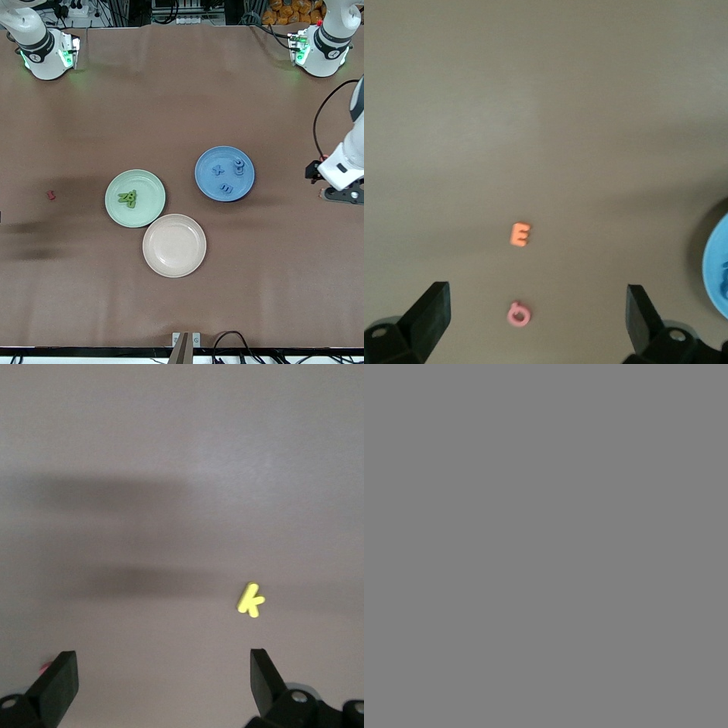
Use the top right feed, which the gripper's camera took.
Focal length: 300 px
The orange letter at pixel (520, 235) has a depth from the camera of 0.413 m.
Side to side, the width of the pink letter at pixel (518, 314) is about 0.032 m.
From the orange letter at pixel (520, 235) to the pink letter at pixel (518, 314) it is 0.126 m.
